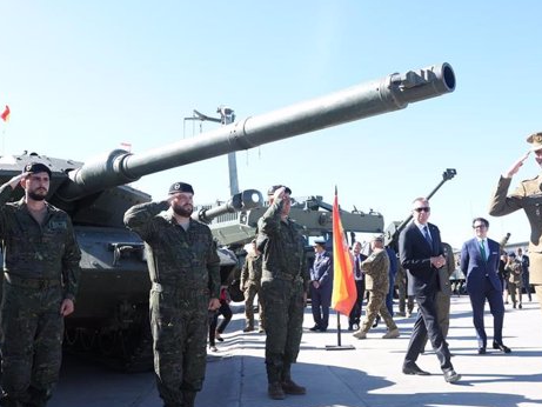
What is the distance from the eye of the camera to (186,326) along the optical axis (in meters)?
4.55

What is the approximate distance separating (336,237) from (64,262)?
14.3ft

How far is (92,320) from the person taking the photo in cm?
650

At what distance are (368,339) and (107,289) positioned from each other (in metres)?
4.75

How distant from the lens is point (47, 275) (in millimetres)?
4211

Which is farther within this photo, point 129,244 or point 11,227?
point 129,244

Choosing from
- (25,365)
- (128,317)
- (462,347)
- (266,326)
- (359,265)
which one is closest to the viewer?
(25,365)

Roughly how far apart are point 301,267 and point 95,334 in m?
3.75

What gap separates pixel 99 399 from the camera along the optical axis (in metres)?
5.65

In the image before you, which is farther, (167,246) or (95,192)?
(95,192)

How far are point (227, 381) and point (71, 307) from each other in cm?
233

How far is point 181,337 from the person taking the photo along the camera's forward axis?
449 cm

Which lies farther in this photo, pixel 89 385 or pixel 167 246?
pixel 89 385

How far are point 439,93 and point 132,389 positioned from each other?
14.0 ft

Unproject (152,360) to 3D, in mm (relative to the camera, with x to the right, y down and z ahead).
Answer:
(-1303, 1728, 6833)

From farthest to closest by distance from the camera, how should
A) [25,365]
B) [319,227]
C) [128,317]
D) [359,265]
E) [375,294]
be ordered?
1. [319,227]
2. [359,265]
3. [375,294]
4. [128,317]
5. [25,365]

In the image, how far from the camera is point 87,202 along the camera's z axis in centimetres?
685

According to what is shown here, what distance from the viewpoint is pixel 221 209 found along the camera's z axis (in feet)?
28.4

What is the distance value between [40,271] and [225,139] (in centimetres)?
159

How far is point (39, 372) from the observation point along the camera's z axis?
419 centimetres

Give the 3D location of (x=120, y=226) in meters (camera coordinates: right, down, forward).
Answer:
(-1.77, 0.27, 7.35)

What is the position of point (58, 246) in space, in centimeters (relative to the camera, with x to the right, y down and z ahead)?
(-147, 30, 433)

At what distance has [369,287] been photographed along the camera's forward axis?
31.9 feet
